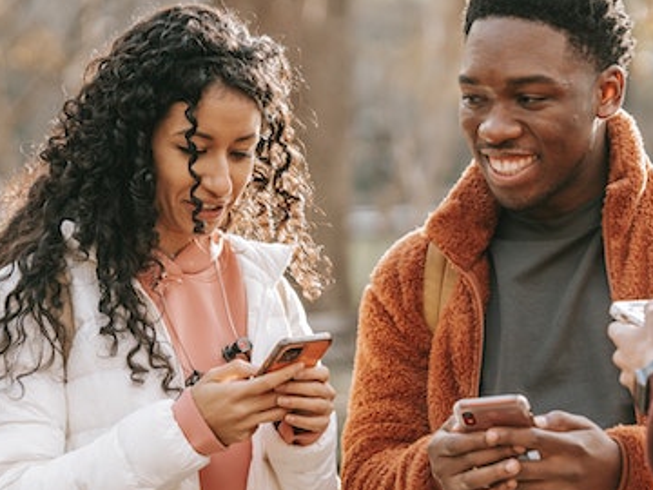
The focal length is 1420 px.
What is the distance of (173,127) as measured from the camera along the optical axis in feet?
9.64

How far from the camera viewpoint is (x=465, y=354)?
2881 millimetres

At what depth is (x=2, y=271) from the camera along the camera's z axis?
2877 millimetres

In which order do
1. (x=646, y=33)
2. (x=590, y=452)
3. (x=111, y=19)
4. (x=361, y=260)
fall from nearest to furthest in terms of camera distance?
(x=590, y=452) < (x=646, y=33) < (x=111, y=19) < (x=361, y=260)

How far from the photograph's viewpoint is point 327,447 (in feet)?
9.72

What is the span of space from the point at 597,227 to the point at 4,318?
1.22 metres

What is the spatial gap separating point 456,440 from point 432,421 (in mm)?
344

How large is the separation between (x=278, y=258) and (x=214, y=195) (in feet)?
0.96

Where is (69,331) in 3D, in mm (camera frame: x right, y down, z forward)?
(-503, 170, 2817)

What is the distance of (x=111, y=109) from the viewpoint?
9.84ft

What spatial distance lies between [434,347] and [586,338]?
313 mm

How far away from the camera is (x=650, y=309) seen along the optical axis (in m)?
2.30

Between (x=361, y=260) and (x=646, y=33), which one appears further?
(x=361, y=260)

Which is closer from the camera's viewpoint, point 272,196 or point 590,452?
point 590,452

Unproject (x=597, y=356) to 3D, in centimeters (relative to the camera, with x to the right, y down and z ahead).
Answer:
(55, 23, 284)

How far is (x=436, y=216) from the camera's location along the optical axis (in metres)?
2.99

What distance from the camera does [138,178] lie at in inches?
116

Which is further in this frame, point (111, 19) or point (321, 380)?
point (111, 19)

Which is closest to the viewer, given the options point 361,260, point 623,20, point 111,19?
point 623,20

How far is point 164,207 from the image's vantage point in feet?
9.84

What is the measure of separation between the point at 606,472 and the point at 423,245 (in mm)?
723

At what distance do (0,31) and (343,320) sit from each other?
5.18 m

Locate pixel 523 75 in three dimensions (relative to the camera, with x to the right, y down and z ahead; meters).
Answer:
(0.40, -0.34, 2.88)
